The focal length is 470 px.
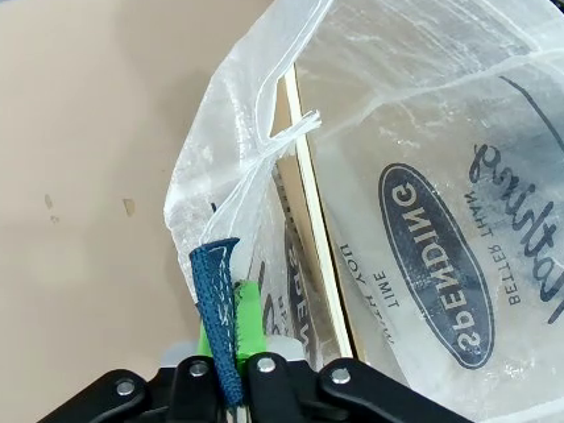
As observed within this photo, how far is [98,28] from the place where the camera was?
33.7cm

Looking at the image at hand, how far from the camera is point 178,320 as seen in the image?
33.0 cm

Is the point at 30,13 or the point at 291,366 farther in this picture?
the point at 30,13

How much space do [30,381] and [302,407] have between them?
0.277 metres

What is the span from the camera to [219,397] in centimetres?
10.5

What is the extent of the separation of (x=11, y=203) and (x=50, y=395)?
0.467 ft

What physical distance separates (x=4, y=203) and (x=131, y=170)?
3.87 inches

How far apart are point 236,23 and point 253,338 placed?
0.309 m

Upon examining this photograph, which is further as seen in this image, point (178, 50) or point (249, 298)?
point (178, 50)

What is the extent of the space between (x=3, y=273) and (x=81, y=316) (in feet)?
0.216

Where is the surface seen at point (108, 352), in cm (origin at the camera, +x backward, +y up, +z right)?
(-31.4, -10.1, -12.3)

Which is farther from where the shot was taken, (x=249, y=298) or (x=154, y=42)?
(x=154, y=42)

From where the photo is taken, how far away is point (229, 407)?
10.8 centimetres

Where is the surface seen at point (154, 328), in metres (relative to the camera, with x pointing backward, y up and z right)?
(-0.325, -0.084, -0.091)

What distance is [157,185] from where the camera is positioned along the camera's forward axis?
33.8 centimetres

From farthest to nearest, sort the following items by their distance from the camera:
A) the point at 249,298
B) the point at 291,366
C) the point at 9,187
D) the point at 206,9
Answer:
the point at 206,9 → the point at 9,187 → the point at 249,298 → the point at 291,366

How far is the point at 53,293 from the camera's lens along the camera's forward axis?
0.308 metres

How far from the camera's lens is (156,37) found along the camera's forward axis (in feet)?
1.145

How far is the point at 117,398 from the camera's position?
98mm

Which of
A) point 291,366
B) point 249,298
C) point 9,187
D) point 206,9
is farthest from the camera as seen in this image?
point 206,9

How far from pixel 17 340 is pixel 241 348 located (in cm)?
25.5

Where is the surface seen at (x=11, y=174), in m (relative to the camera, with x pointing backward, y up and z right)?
(-0.308, 0.027, -0.197)

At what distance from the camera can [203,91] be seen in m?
0.355
